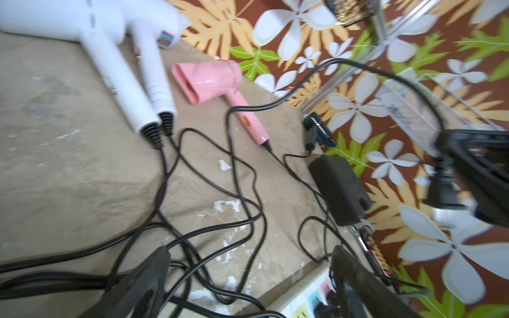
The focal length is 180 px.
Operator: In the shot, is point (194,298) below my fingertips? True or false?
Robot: true
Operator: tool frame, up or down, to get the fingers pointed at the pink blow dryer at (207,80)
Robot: up
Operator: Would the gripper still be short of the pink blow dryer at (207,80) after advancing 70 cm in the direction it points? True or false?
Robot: false
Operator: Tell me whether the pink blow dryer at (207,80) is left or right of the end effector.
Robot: left
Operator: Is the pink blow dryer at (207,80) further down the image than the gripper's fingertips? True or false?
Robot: false
